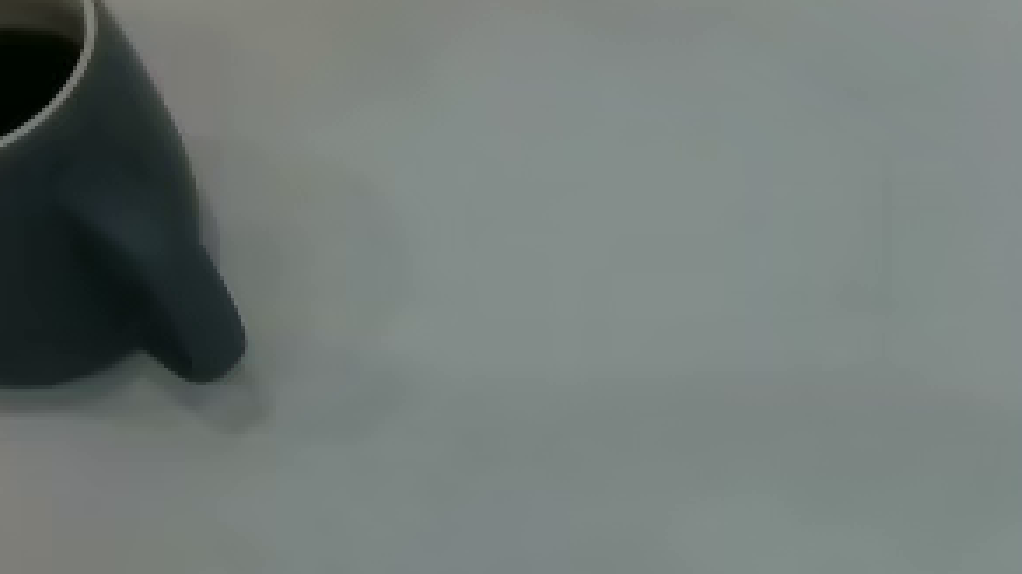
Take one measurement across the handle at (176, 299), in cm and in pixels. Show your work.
Actual size ≈ 6.3 cm
Edge pixels: (103, 177), (222, 375)
Size in the image = sqrt((222 - 103)^2 + (375 - 177)^2) = 231 px
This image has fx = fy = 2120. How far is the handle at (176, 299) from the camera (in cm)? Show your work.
Distance from the camera = focal length * actual size / size in the image = 2120 * 6.3 / 231 = 57.8 cm
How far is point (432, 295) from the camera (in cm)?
59.9
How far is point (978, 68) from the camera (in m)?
0.64
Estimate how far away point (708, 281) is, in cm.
60.3
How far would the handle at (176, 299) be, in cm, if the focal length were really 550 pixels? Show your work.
Distance from the camera = focal length * actual size / size in the image = 550 * 6.3 / 231 = 15.0 cm
